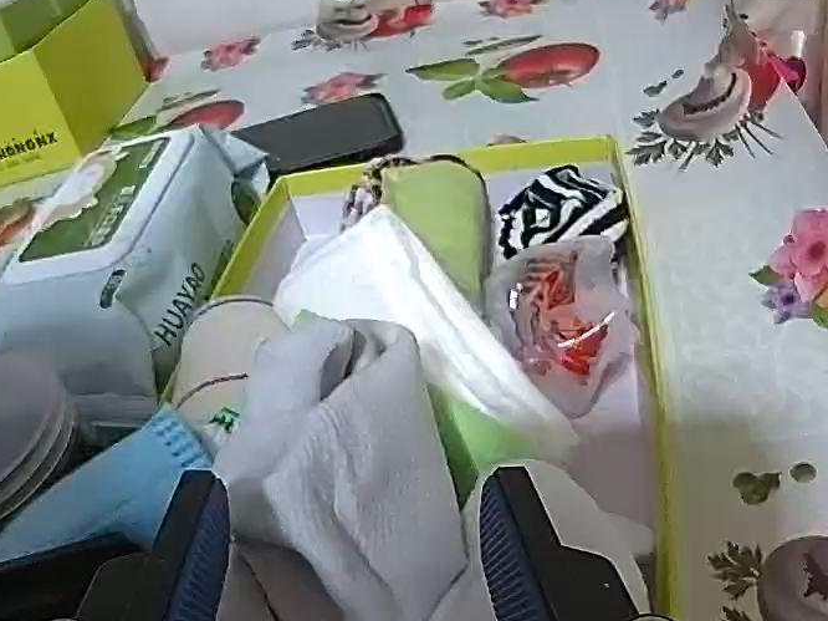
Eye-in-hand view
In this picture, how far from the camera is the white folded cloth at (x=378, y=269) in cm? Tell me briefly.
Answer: Roughly 22.5 centimetres.
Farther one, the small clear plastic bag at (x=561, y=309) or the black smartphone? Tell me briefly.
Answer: That's the black smartphone.
